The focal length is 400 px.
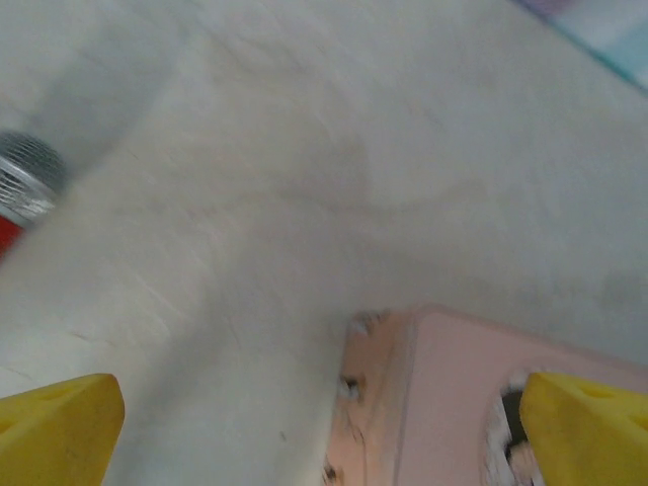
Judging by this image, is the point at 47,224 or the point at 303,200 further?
the point at 303,200

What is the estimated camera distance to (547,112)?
0.477 metres

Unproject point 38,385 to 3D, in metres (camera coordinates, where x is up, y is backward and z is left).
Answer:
(-0.081, -0.227, 0.161)

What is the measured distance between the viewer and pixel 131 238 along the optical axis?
0.860ft

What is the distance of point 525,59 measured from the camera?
48.2 cm

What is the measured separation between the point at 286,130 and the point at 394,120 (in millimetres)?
113

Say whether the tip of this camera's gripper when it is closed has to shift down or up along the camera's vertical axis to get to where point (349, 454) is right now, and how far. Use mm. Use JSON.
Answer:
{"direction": "down", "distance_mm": 102}

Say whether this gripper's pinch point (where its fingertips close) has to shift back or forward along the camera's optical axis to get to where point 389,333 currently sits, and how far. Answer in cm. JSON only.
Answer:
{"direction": "forward", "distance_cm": 16.4}

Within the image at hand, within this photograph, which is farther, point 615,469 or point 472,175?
point 472,175

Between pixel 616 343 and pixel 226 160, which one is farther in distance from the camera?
pixel 616 343

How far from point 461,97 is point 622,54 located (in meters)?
0.338

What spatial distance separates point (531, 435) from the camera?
9.1 centimetres

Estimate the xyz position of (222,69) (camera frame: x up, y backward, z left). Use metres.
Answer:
(0.139, -0.313, 0.076)

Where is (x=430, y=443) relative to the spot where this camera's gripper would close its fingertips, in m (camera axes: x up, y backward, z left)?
(-0.079, -0.134, -0.064)

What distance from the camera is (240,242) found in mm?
292

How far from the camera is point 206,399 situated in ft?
0.861

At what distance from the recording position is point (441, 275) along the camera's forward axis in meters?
0.363

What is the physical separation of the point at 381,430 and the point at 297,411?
2.91 inches

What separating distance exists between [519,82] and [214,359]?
45.7 cm

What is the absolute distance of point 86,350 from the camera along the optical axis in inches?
9.44

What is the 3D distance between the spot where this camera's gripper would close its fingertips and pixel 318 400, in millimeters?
216

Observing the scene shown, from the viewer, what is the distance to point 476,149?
1.358 feet

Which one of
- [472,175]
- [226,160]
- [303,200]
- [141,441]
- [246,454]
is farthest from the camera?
[472,175]

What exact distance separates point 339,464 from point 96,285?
0.648 feet

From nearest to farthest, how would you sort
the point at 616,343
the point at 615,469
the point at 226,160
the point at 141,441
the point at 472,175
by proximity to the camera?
the point at 615,469 < the point at 141,441 < the point at 226,160 < the point at 472,175 < the point at 616,343

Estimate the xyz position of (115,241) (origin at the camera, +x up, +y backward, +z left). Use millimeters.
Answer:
(2, -258, 132)

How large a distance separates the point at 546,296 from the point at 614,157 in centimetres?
24.9
